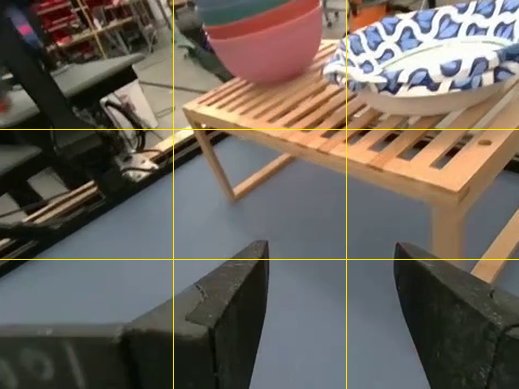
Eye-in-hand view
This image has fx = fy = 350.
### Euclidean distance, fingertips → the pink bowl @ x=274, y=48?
36.4 cm

